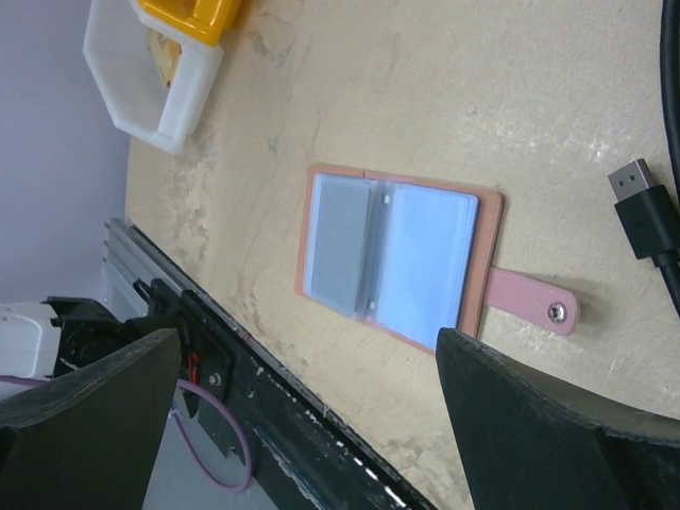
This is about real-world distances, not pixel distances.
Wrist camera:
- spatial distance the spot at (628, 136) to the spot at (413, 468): 23.2 centimetres
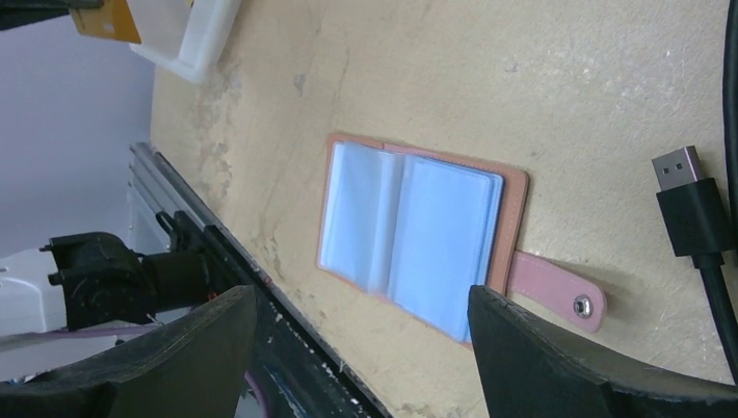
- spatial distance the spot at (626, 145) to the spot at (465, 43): 10.1 centimetres
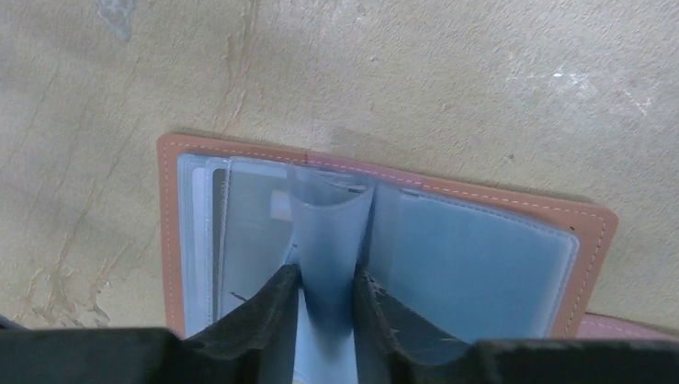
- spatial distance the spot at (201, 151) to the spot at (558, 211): 13.0 centimetres
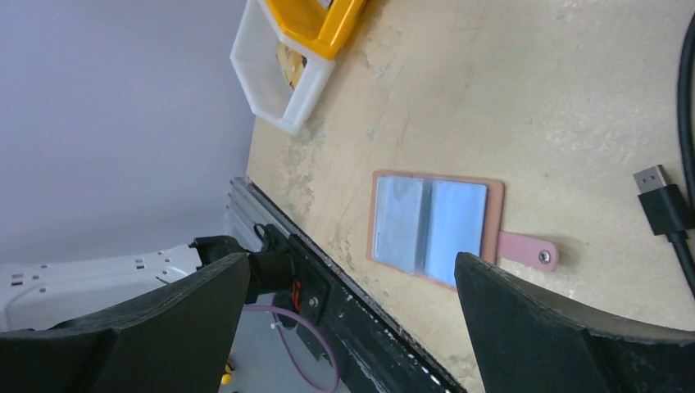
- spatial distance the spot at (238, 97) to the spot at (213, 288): 64.8 centimetres
